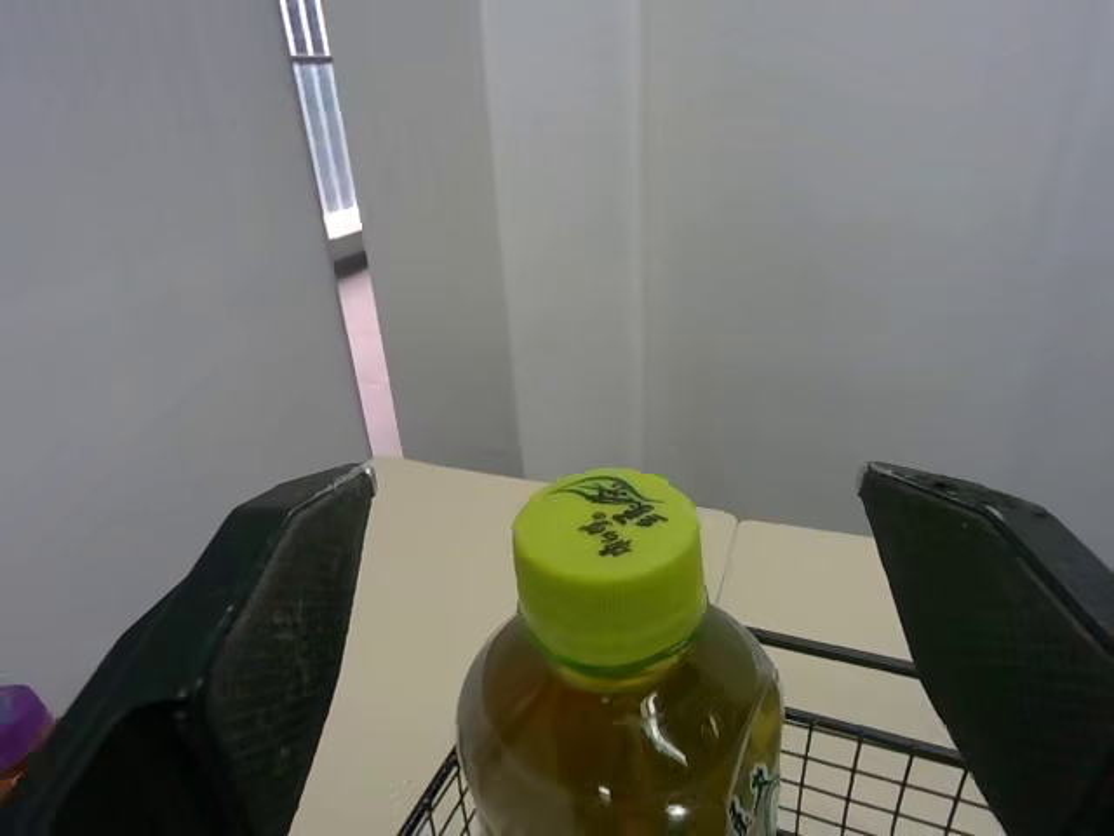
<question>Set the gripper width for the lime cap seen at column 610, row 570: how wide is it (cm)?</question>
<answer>2.8 cm</answer>
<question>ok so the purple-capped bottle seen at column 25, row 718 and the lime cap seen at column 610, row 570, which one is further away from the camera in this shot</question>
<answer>the purple-capped bottle</answer>
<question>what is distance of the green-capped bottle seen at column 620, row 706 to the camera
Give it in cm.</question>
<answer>10.7 cm</answer>
